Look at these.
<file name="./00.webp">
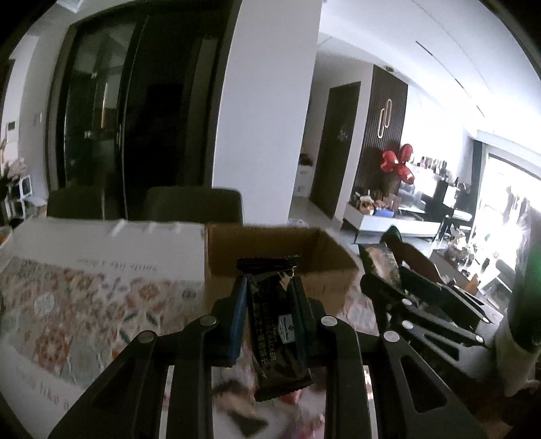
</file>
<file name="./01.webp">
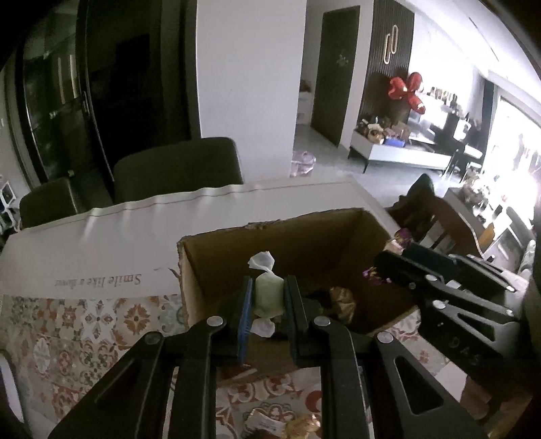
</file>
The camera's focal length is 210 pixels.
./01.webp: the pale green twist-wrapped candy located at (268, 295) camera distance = 12.0cm.
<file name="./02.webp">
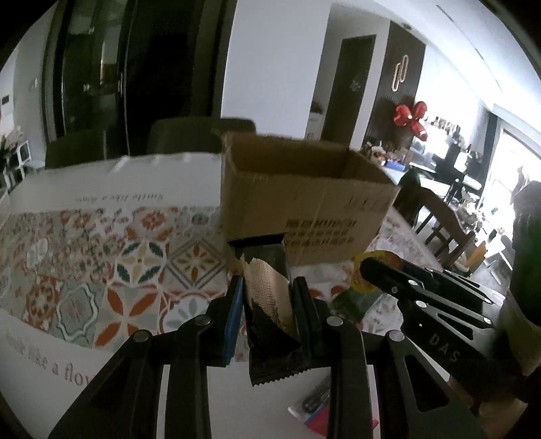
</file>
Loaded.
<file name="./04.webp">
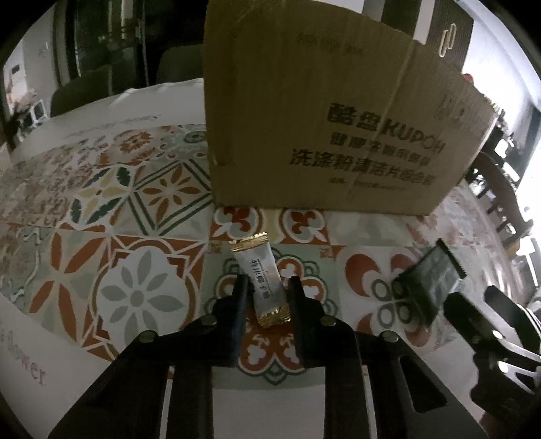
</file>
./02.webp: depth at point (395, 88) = 171.7cm.
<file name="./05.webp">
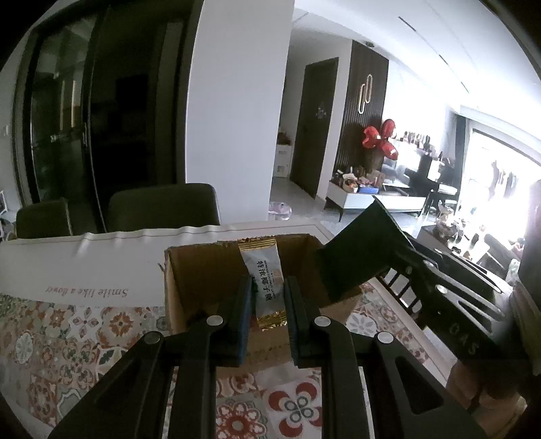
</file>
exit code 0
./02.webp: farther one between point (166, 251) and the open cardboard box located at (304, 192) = Point (166, 251).
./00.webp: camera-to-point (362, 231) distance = 233.1cm.
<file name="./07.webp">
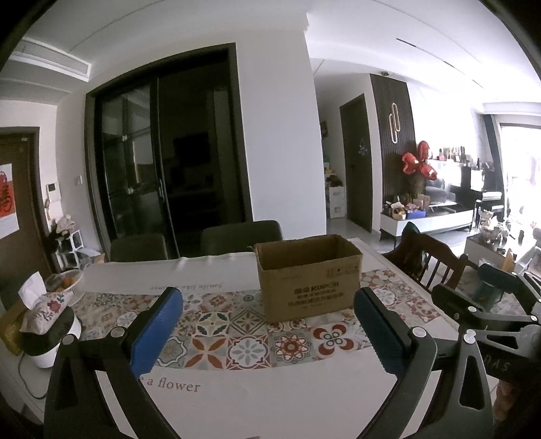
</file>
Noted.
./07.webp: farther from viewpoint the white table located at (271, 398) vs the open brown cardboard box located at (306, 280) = The open brown cardboard box.
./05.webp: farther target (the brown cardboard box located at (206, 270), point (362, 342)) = The brown cardboard box located at (206, 270).
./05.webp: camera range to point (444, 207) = 144.1cm.
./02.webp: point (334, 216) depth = 24.8cm.
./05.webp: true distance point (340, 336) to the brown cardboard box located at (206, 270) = 26.2cm.
